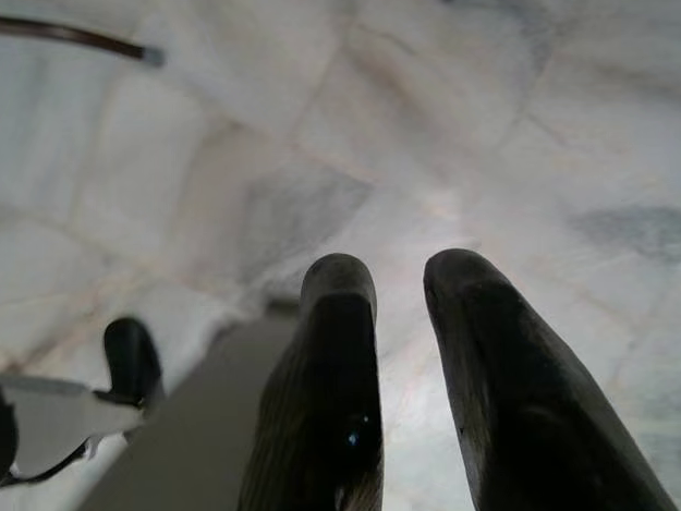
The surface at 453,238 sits 63 cm from the camera.
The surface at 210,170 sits 63 cm from the camera.
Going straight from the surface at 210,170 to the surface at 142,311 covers 23 cm.
